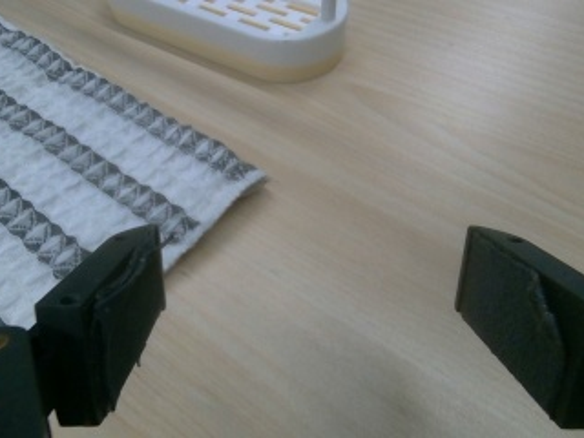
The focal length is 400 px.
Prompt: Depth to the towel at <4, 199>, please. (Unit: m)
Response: Around 0.163 meters.

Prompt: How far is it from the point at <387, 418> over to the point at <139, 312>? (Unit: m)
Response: Looks like 0.084 meters.

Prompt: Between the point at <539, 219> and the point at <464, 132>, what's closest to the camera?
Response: The point at <539, 219> sits closer.

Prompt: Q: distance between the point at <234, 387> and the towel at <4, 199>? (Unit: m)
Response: ~0.128 meters

